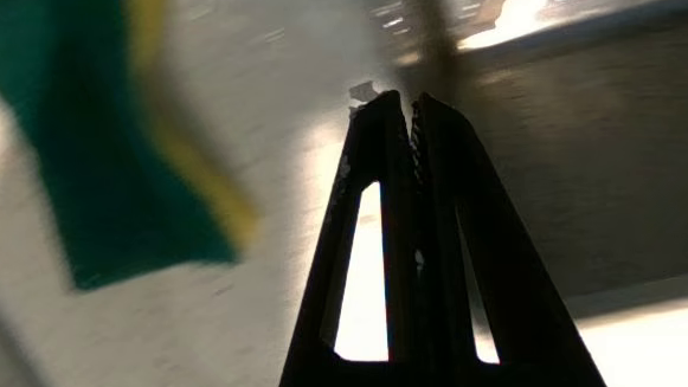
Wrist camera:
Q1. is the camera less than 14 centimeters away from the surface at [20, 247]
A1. no

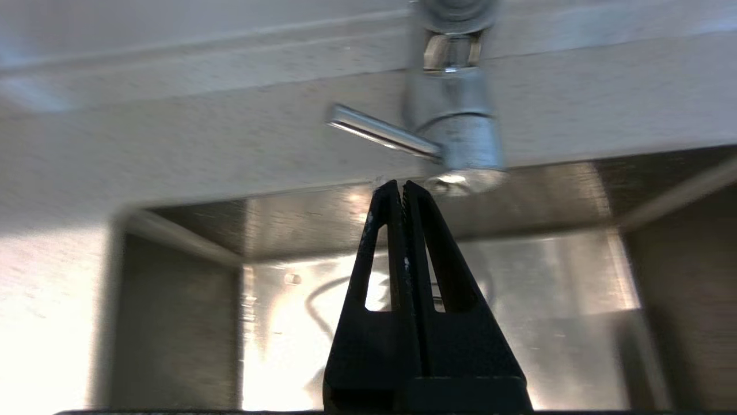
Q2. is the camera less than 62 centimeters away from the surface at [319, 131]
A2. yes

